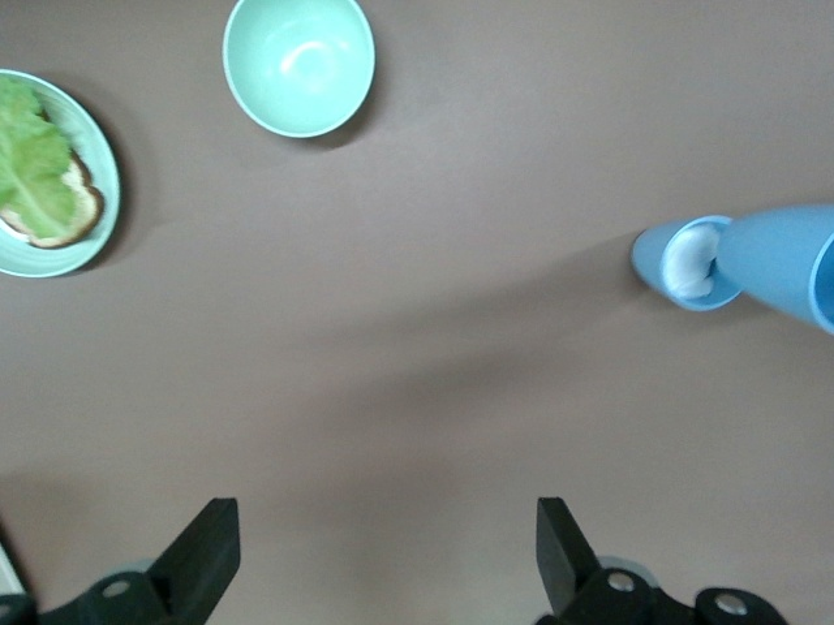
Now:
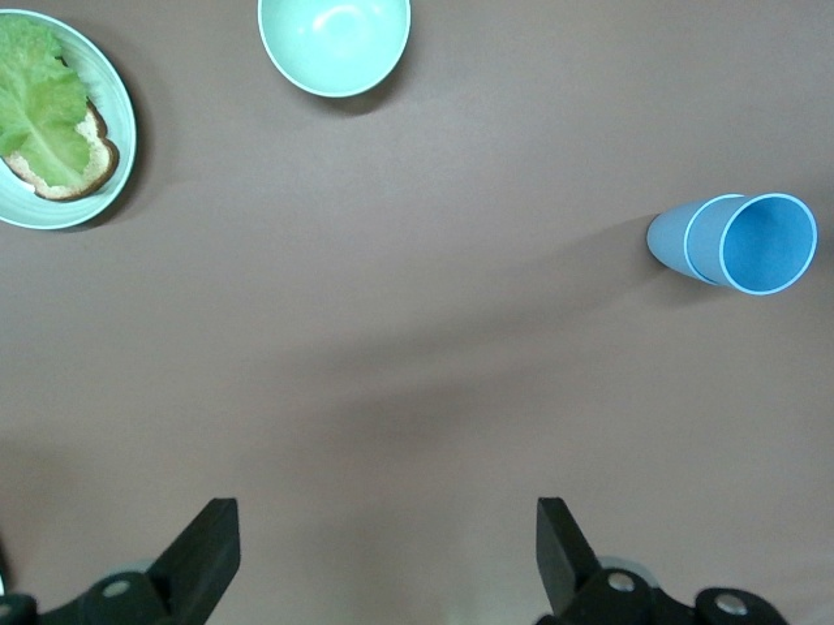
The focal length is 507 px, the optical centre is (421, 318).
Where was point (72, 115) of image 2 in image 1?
[57, 166]
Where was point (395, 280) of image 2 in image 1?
[380, 309]
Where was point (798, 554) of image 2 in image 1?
[802, 561]
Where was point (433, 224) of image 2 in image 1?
[414, 252]
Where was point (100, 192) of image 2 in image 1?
[89, 237]
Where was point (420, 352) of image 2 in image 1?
[408, 377]
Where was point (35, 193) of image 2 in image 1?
[29, 243]
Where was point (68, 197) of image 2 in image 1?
[59, 244]
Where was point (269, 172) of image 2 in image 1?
[249, 209]
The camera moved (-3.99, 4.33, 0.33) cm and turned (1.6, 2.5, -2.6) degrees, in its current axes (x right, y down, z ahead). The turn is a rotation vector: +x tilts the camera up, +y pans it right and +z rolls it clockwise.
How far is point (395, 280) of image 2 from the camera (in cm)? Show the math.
In image 1: (380, 309)
Lens distortion: small
Without the rotation = (380, 309) rotated by (-1.6, -2.5, 2.6) degrees = (358, 321)
Disparity in y = 321 - 280 = 41 px
Pixels from centre = 321 - 318 = 3 px
Depth = (focal length × move down - pixels from centre × move ahead) / disparity = (507 × 4.33 - 3 × 0.33) / 41 = (2195.31 - 0.99) / 41 = 2194.32 / 41 = 53.5 cm
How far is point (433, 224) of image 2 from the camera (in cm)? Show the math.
In image 1: (414, 252)
Lens distortion: small
Without the rotation = (414, 252) rotated by (-1.6, -2.5, 2.6) degrees = (395, 266)
Disparity in y = 266 - 224 = 42 px
Pixels from centre = 266 - 318 = -52 px
Depth = (focal length × move down - pixels from centre × move ahead) / disparity = (507 × 4.33 - (-52) × 0.33) / 42 = (2195.31 - (-17.16)) / 42 = 2212.47 / 42 = 52.7 cm
